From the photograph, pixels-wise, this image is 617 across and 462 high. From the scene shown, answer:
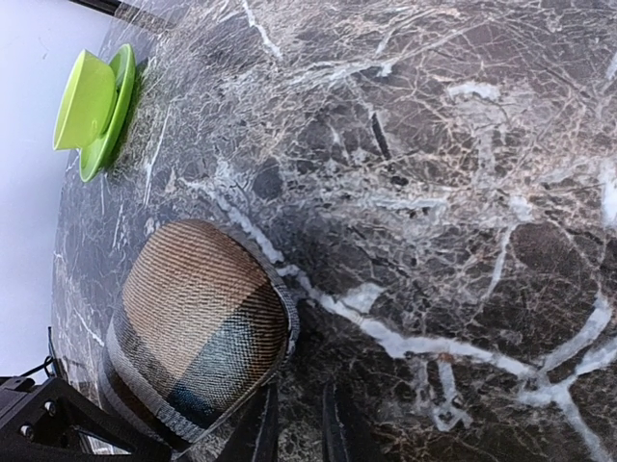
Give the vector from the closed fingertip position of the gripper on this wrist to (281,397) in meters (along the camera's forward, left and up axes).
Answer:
(0.018, 0.007, -0.009)

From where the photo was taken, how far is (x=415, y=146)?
0.089 meters

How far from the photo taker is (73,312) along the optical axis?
1.169 ft

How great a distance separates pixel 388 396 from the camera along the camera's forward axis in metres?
0.085

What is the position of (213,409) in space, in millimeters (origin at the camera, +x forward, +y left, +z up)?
(93, 27, -57)

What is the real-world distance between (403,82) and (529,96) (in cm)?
3.9

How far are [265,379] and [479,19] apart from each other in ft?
0.415

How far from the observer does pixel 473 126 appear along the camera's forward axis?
0.077 metres

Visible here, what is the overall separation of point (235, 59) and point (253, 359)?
14.5 cm

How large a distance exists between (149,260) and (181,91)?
14.2cm

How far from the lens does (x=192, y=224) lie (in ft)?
0.308

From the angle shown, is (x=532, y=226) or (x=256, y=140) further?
(x=256, y=140)

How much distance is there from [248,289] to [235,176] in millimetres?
70

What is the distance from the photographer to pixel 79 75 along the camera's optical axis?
23.6 cm

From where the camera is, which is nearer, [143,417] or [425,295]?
[425,295]

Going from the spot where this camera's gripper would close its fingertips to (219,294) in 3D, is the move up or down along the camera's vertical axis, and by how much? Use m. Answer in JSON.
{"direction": "up", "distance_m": 0.035}

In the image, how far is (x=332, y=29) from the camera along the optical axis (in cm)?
11.4

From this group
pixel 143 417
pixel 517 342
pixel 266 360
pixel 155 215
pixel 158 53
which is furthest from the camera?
pixel 158 53

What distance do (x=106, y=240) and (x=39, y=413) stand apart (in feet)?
0.604

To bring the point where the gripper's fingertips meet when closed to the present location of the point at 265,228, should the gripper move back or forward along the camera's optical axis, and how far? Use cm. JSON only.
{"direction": "forward", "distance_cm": 3.2}

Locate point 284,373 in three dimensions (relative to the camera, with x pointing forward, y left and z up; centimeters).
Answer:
(11.2, 0.5, -5.1)

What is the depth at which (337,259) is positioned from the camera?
0.102 metres

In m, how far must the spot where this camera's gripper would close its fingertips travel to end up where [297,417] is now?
0.018

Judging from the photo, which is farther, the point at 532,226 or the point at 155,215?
the point at 155,215

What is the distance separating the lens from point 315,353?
104mm

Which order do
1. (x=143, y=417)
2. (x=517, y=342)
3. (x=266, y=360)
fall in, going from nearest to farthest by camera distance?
(x=517, y=342) < (x=266, y=360) < (x=143, y=417)

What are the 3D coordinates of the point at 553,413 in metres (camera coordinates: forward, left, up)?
(0.055, -0.061, -0.044)
